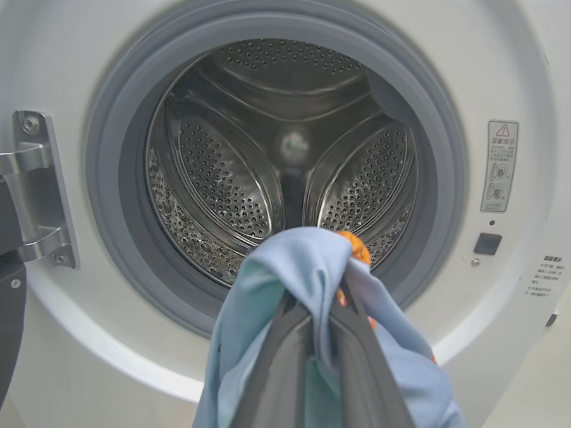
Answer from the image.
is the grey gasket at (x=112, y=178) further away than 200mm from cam yes
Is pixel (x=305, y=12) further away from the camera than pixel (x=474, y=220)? no
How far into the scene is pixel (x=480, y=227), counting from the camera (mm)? 247mm or so.
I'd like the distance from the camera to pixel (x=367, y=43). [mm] Depth: 204mm.
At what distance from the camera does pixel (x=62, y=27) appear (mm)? The camera is 212mm from pixel (x=62, y=27).
